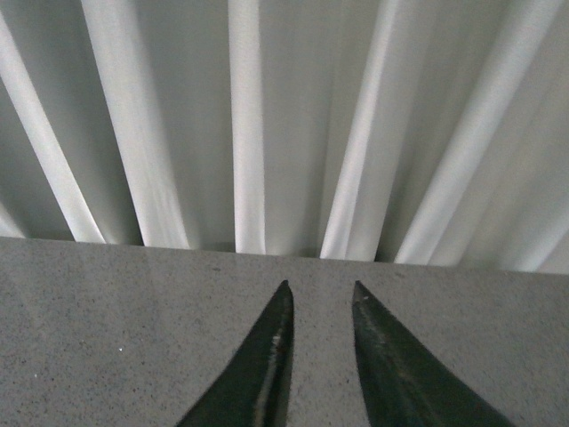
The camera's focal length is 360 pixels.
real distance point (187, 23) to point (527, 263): 575 mm
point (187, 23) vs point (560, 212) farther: Point (560, 212)
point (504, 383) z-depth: 388 mm
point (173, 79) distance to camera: 410 mm
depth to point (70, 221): 555 mm
